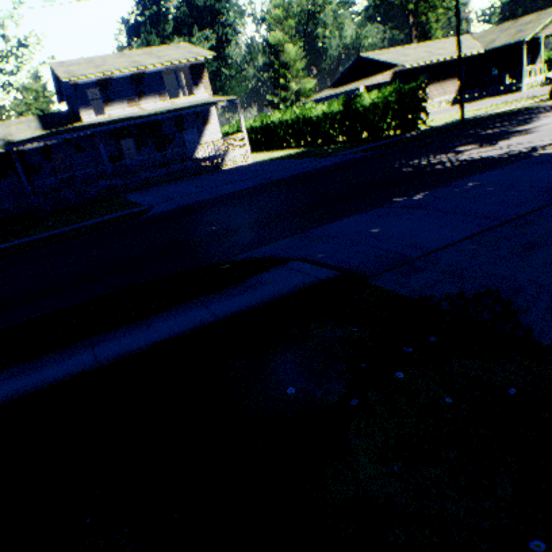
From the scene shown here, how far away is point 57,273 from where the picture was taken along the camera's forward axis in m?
11.0

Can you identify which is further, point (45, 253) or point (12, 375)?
point (45, 253)

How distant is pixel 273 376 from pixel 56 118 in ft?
119

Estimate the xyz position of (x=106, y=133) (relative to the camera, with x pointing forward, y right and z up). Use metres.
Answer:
(32.22, -12.69, 10.59)

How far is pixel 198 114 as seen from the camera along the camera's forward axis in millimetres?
35035

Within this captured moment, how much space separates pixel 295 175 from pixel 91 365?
15.5 m

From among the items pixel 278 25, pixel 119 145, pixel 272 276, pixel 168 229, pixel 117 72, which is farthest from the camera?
pixel 278 25

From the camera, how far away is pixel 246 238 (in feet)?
33.8

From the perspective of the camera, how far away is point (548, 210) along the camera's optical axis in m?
7.85

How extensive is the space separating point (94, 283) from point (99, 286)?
15.0 inches

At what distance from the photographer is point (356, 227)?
9143mm

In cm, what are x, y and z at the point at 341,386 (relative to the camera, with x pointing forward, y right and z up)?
(413, 62, -106)

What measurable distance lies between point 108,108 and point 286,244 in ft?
93.9

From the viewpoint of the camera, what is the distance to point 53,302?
8.71 meters

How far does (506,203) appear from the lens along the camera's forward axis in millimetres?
8655

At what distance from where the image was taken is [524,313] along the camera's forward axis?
4.74m

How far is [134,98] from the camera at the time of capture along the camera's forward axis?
3262 centimetres

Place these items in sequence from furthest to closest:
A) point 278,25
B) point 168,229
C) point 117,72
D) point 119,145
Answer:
point 278,25
point 119,145
point 117,72
point 168,229

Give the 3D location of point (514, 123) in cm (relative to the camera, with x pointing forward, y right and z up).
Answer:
(2067, 1103, 702)

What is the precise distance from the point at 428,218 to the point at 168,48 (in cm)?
3555

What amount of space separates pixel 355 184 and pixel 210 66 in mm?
52847

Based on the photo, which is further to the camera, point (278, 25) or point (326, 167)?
point (278, 25)

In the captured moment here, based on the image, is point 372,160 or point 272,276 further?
point 372,160
